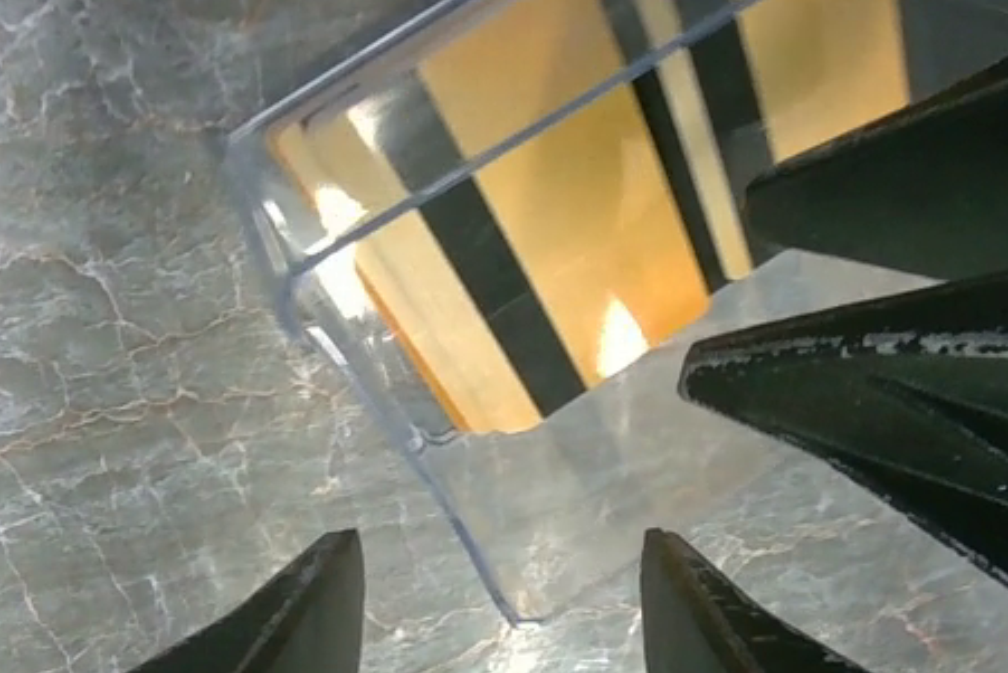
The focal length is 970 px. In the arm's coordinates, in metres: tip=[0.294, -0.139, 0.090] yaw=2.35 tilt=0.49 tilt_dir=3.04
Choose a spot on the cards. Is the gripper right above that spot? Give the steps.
Cards: pixel (557, 209)
Where the gripper would land: (363, 334)
Offset right in the picture ≈ 0.039 m
Offset up in the picture ≈ 0.028 m
Picture right, in the arm's axes = (cos(yaw), sin(yaw)) = (cos(2.35), sin(2.35)) = (-0.703, 0.711)
Picture up, in the arm's axes = (-sin(yaw), cos(yaw)) = (-0.711, -0.703)
Move = offset right * picture right + offset up * picture up = 0.039 * (-0.703, 0.711) + 0.028 * (-0.711, -0.703) = (-0.047, 0.008) m
Goal = tip + move = (0.294, -0.139) + (-0.047, 0.008) = (0.247, -0.131) m
Length of the move = sqrt((-0.047)^2 + 0.008^2) = 0.048 m
Lined up (within 0.02 m)? 0.048 >= 0.02, so no
